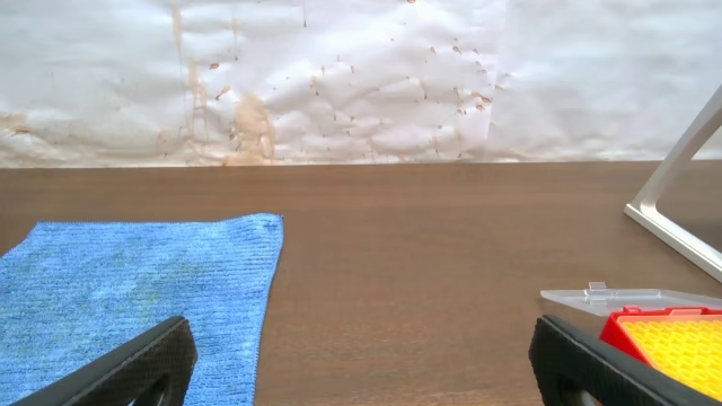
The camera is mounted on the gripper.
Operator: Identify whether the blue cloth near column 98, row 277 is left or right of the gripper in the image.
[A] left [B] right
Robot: A
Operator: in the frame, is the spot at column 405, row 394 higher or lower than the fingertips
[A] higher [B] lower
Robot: B
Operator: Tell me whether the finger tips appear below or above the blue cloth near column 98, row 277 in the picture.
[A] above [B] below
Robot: B
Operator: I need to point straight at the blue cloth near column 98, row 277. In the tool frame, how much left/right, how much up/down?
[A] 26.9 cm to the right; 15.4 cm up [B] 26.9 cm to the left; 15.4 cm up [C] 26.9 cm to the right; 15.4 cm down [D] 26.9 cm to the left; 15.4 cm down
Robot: D
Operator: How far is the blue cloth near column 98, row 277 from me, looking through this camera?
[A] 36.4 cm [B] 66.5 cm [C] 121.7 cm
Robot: A
